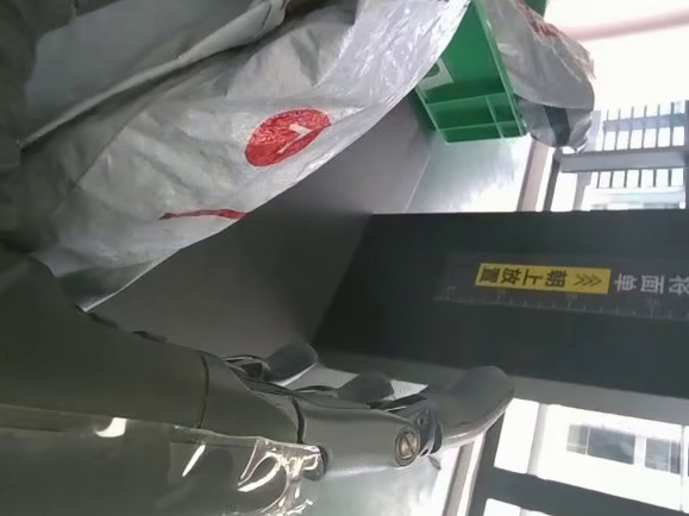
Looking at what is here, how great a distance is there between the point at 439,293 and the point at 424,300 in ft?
0.041

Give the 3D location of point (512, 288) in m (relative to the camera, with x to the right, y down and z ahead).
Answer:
(0.117, 0.021, 0.351)

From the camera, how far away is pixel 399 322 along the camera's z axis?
1.229 ft

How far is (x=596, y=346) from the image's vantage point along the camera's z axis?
11.94 inches

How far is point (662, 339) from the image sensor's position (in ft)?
0.950

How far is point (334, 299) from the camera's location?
16.36 inches

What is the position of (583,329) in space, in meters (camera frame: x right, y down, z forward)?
(0.150, 0.045, 0.313)

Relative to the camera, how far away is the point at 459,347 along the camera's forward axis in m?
0.342

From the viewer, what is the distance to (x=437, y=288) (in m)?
0.378

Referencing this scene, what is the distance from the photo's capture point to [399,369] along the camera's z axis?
14.13 inches

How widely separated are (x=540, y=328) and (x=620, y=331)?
0.153 ft

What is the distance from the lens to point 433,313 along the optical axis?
0.367 meters

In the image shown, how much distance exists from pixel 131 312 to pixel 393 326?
181 millimetres

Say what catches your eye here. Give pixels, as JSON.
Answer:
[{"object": "package", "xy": [224, 117]}]

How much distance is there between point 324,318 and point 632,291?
22.0 centimetres
